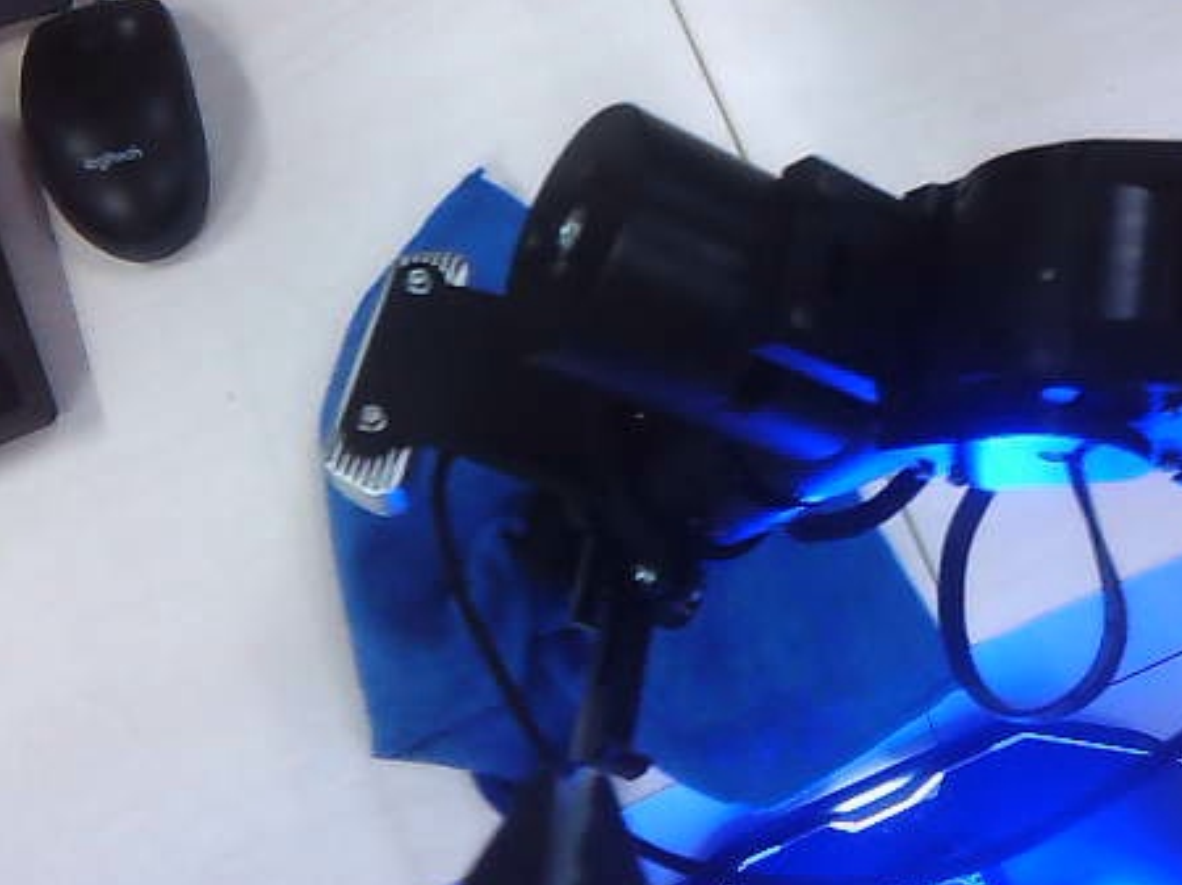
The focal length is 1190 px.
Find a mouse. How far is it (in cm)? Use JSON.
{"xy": [114, 122], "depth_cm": 44.5}
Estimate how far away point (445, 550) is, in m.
0.406
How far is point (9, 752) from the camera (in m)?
0.411
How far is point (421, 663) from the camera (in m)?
0.407
